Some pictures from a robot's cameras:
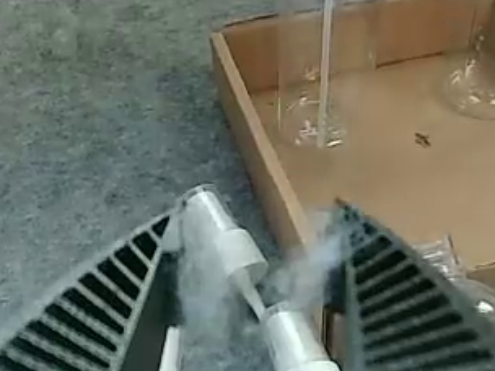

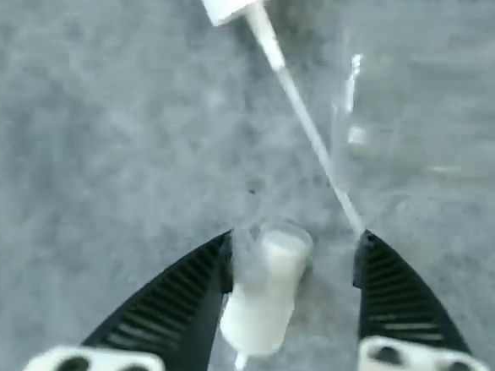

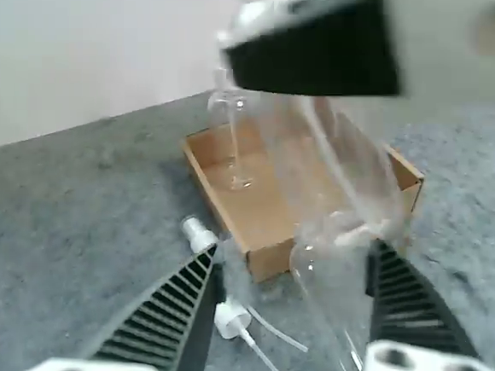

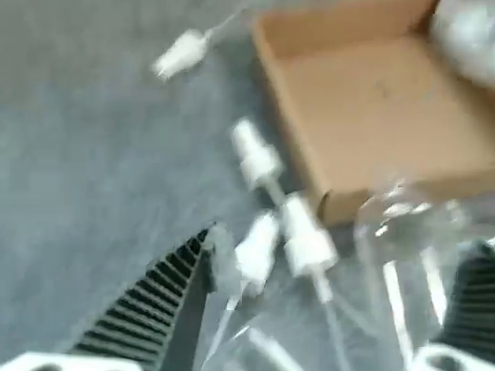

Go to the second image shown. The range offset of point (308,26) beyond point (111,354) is 3.3 cm.
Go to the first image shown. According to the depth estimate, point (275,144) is 34.7 cm from the camera.
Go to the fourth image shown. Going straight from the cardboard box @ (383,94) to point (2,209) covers 27.1 cm.
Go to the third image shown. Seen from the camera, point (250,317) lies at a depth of 26.3 cm.
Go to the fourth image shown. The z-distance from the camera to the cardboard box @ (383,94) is 31.0 cm.
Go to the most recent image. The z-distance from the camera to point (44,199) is 26.4 cm.
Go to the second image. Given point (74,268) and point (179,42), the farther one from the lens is point (74,268).
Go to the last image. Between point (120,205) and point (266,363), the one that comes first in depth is point (266,363).
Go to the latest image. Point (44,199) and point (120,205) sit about 5.0 cm from each other.
